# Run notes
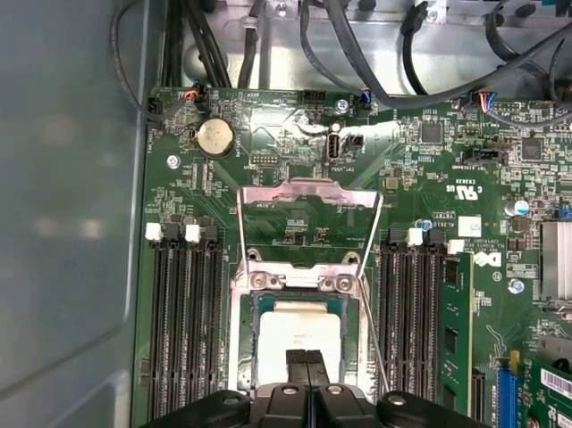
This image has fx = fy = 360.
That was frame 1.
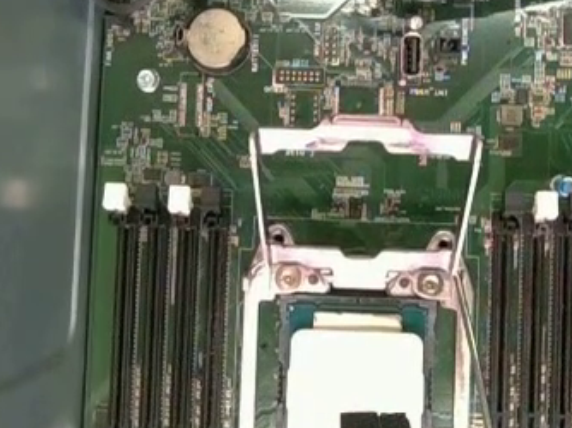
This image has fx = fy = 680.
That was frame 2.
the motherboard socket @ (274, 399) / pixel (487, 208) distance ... 95mm
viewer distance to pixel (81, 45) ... 224mm
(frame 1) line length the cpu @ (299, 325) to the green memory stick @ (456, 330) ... 78mm
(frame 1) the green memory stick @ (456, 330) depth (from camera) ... 175mm
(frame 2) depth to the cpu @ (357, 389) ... 220mm
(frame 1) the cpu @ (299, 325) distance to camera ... 187mm
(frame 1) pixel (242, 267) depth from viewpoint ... 194mm
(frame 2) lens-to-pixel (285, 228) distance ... 230mm
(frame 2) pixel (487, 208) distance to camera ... 222mm
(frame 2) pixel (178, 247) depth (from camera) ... 229mm
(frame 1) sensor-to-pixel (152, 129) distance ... 202mm
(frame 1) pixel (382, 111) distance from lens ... 203mm
